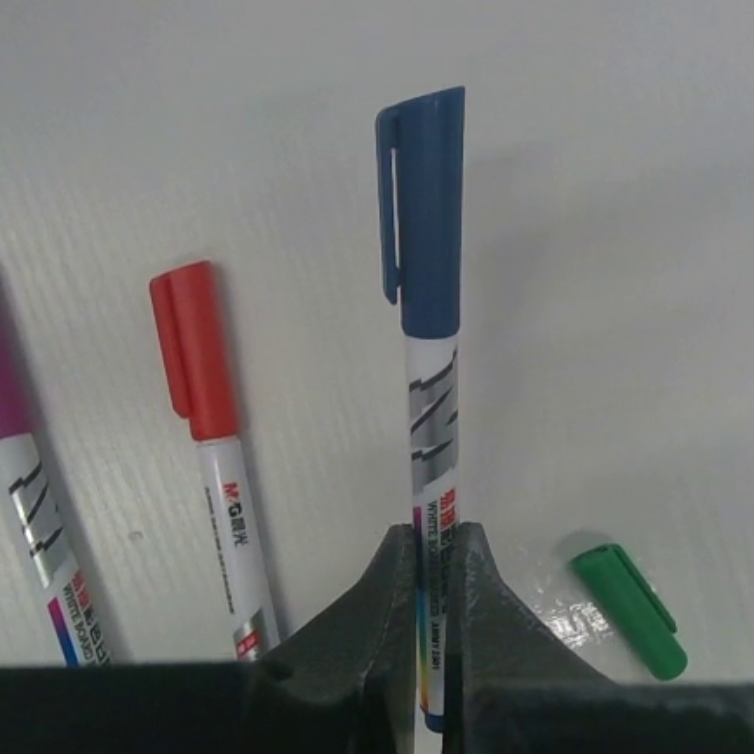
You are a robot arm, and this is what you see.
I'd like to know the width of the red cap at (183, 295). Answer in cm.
1.4 cm
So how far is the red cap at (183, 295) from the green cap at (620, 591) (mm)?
128 mm
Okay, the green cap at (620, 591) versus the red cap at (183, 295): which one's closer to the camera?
the red cap
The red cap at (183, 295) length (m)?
0.039 m
